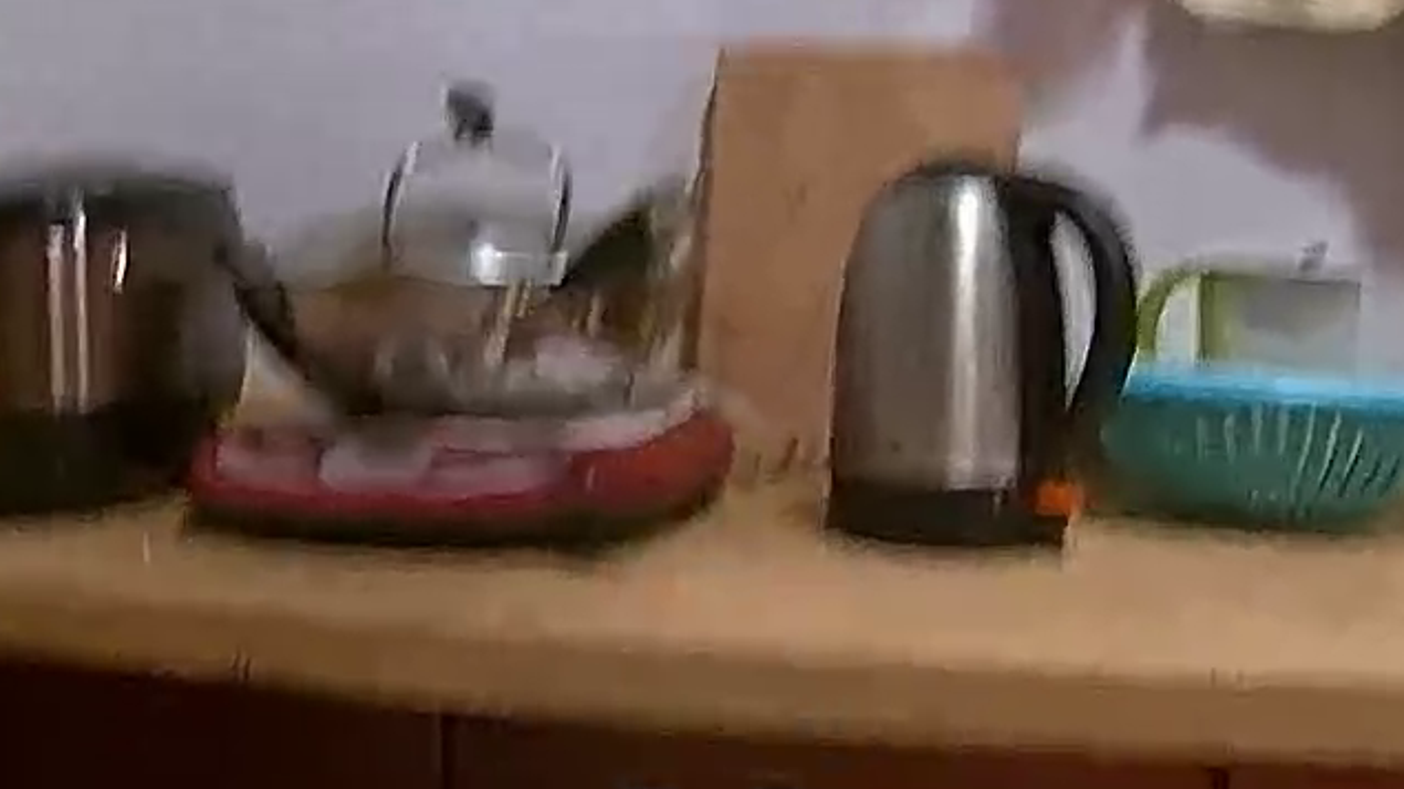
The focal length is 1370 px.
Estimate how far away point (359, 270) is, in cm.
79.0
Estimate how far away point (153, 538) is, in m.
0.784
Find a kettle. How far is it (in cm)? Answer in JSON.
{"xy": [965, 418], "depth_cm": 77.0}
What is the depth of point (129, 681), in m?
0.673
